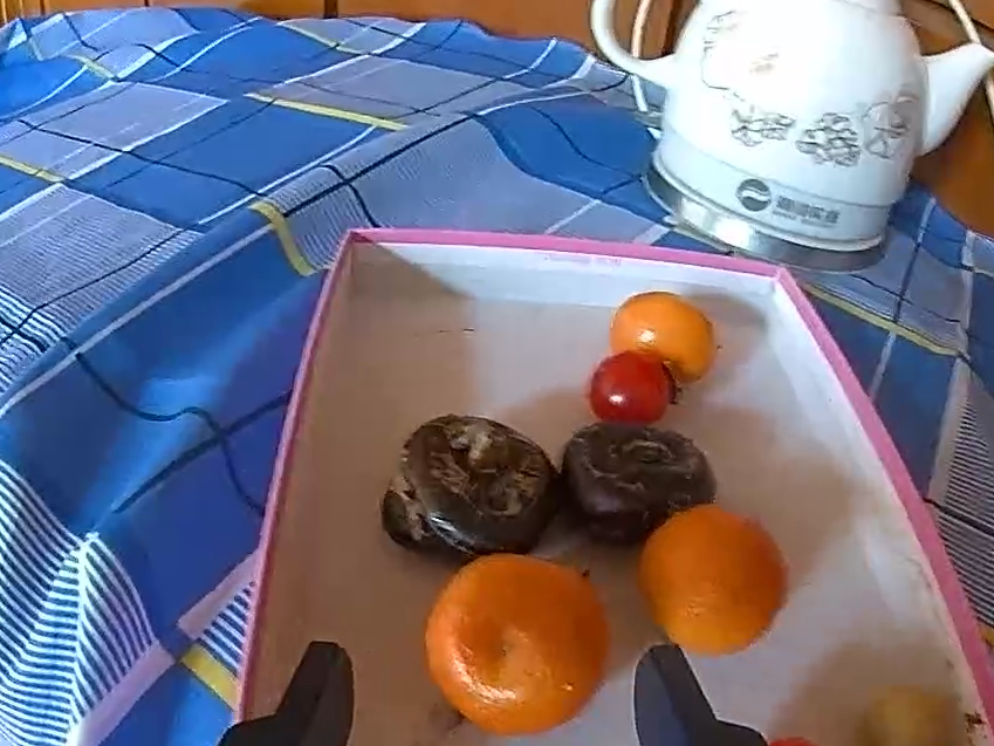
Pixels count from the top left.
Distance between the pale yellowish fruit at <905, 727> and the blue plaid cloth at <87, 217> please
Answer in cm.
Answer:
42.5cm.
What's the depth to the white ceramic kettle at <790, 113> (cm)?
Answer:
30.0cm.
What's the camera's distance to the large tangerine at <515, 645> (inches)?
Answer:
5.8in.
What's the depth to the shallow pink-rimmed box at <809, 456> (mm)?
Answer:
246mm.
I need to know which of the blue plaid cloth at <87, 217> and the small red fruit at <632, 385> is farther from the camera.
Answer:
The blue plaid cloth.
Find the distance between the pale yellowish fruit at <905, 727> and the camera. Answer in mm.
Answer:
155mm.
